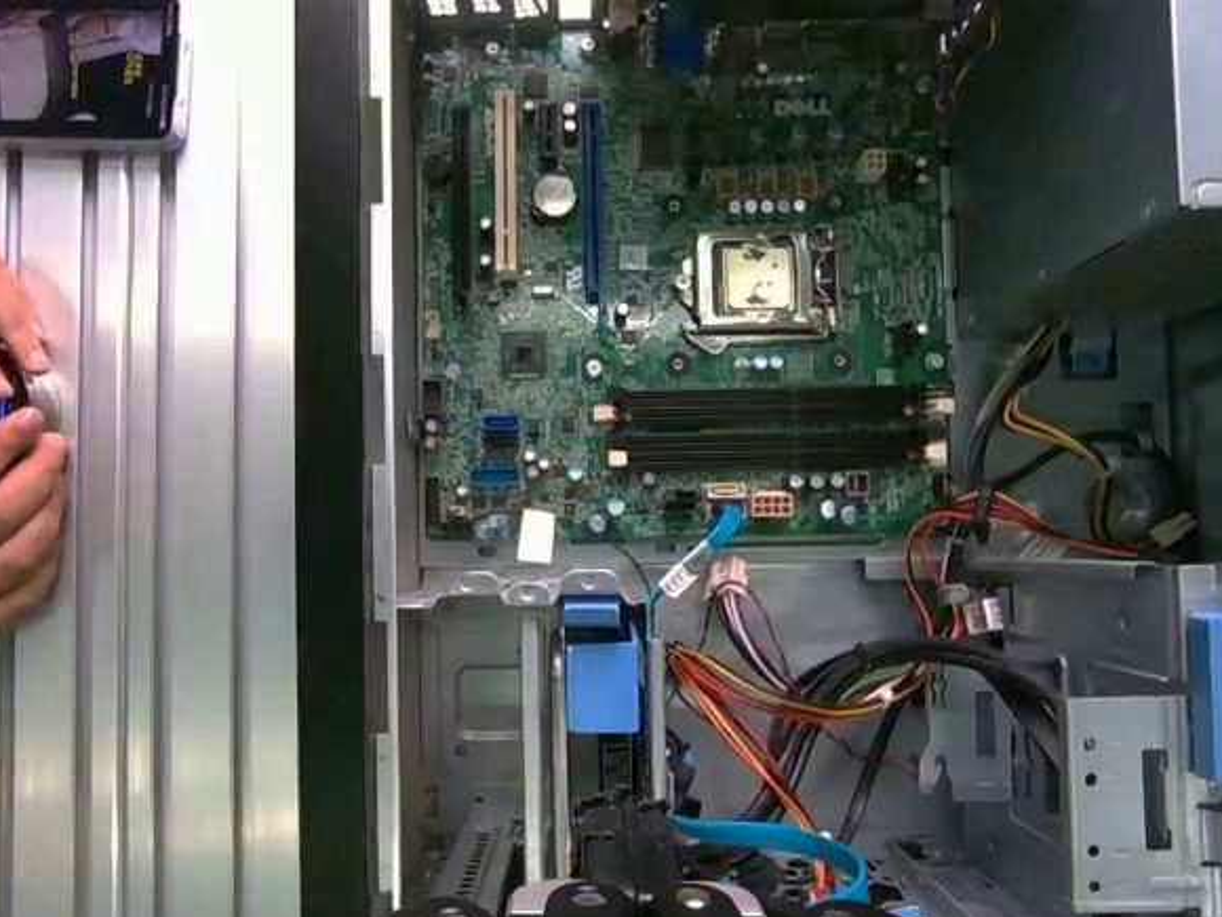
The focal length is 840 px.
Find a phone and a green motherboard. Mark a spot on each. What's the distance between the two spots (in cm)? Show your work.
Phone: pixel (81, 74), depth ≈ 41.0 cm
Green motherboard: pixel (683, 279), depth ≈ 38.5 cm
Offset in the image plane ≈ 31.5 cm
Depth offset = 41.0 - 38.5 = 2.5 cm
Total distance = sqrt(offset in the image plane^2 + depth offset^2) = sqrt(31.5^2 + 2.5^2) = 31.6 cm
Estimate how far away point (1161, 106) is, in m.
0.25
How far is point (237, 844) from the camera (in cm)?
40.5
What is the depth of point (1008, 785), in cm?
33.4
